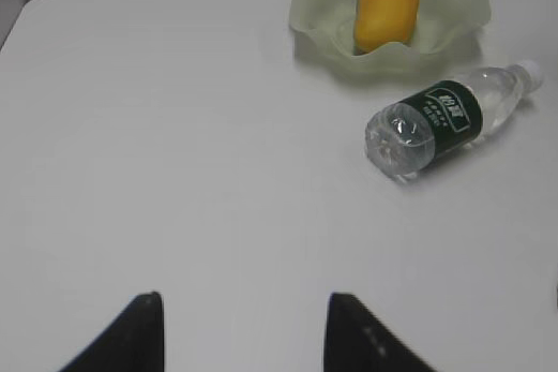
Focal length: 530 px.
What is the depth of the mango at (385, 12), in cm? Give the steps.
Actual size ≈ 5.9 cm
Opposite edges: (358, 12), (417, 12)
Size in the image = 417 - 358 = 59 px
Distance = focal length × actual size / size in the image = 530 × 5.9 / 59 = 53.0 cm
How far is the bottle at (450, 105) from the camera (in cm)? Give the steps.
Actual size ≈ 5.3 cm
Opposite edges: (439, 83), (468, 141)
Size in the image = √((468 - 439)² + (141 - 83)²) = 65 px
Distance = focal length × actual size / size in the image = 530 × 5.3 / 65 = 43.2 cm
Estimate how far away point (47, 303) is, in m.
0.388
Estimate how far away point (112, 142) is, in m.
0.501
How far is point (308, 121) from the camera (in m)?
0.505
